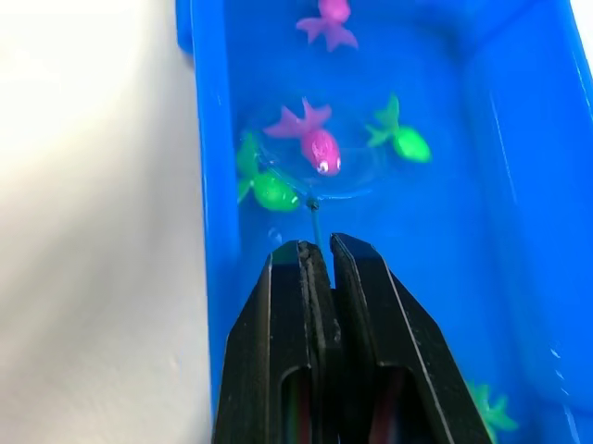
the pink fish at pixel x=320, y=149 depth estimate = 17 cm
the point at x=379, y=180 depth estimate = 18 cm
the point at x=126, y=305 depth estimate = 16 cm
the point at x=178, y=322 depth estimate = 16 cm
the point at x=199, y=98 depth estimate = 12 cm
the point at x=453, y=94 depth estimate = 22 cm
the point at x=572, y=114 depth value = 17 cm
